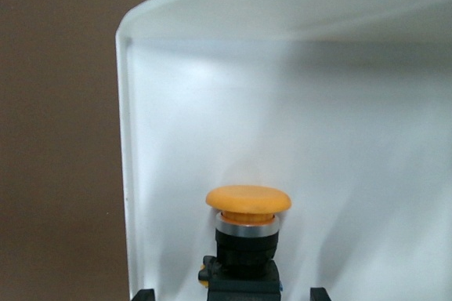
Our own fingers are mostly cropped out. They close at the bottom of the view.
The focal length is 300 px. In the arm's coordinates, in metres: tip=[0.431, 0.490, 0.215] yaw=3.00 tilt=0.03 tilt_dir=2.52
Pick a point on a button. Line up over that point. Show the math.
Button: at (244, 273)
Going straight down, the gripper lands at: (232, 296)
Error right in the image ≈ 0.006 m
Error up in the image ≈ 0.015 m
Image right, in the arm's axes = (cos(yaw), sin(yaw)) = (cos(3.00), sin(3.00)) = (-0.990, 0.141)
Image up, in the arm's axes = (-sin(yaw), cos(yaw)) = (-0.141, -0.990)
Move = error right * image right + error up * image up = 0.006 * (-0.990, 0.141) + 0.015 * (-0.141, -0.990) = (-0.008, -0.014) m
Target = tip + move = (0.431, 0.490) + (-0.008, -0.014) = (0.423, 0.476) m
Distance to move = sqrt((-0.008)^2 + (-0.014)^2) = 0.016 m
Lined up already (within 0.02 m)? 0.016 < 0.02, so yes
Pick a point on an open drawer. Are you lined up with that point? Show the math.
Open drawer: at (375, 114)
Going straight down, the gripper lands at: (232, 296)
Error right in the image ≈ 0.084 m
Error up in the image ≈ 0.098 m
Image right, in the arm's axes = (cos(yaw), sin(yaw)) = (cos(3.00), sin(3.00)) = (-0.990, 0.141)
Image up, in the arm's axes = (-sin(yaw), cos(yaw)) = (-0.141, -0.990)
Move = error right * image right + error up * image up = 0.084 * (-0.990, 0.141) + 0.098 * (-0.141, -0.990) = (-0.097, -0.085) m
Target = tip + move = (0.431, 0.490) + (-0.097, -0.085) = (0.334, 0.405) m
Distance to move = sqrt((-0.097)^2 + (-0.085)^2) = 0.129 m
Lined up (within 0.02 m)? 0.129 >= 0.02, so no
